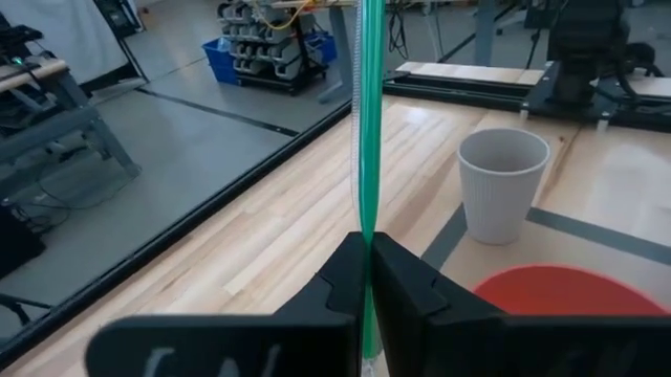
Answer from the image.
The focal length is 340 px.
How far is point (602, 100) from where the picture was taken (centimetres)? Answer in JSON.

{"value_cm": 51.6}

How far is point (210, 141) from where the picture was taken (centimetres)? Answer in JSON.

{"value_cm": 276.3}

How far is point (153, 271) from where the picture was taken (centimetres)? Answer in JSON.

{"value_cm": 45.0}

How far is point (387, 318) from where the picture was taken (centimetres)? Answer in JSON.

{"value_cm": 8.3}

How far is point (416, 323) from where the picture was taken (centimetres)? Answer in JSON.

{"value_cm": 6.1}

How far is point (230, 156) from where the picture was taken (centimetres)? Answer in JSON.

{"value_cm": 250.4}

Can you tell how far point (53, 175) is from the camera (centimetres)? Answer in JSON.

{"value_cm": 280.8}

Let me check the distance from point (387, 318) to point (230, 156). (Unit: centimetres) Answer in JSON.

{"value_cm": 257.0}

